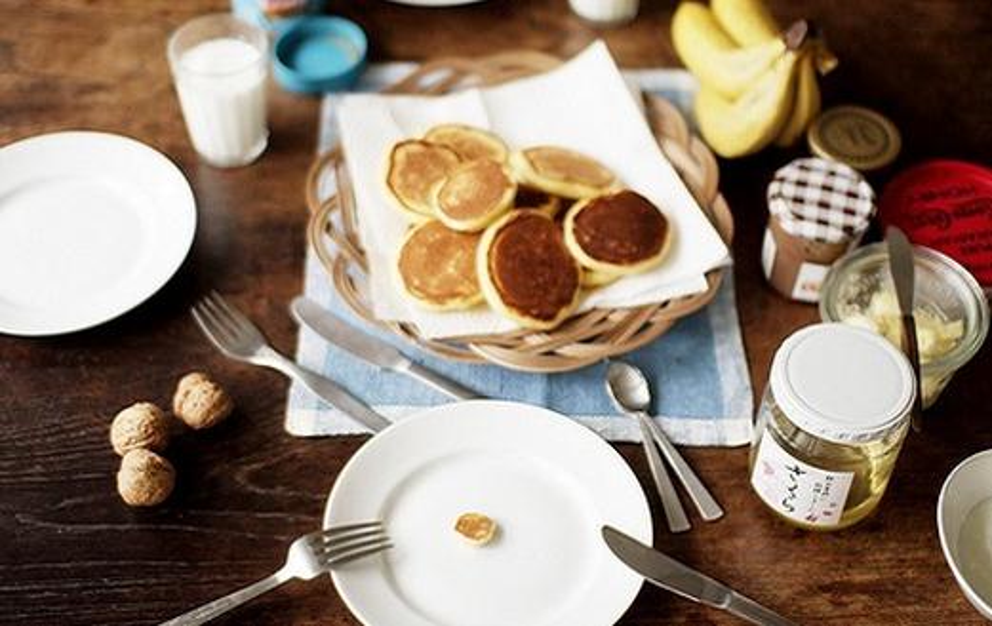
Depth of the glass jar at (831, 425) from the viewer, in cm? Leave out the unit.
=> 110.4
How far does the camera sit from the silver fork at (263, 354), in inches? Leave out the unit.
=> 49.9
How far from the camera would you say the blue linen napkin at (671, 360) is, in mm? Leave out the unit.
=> 1282
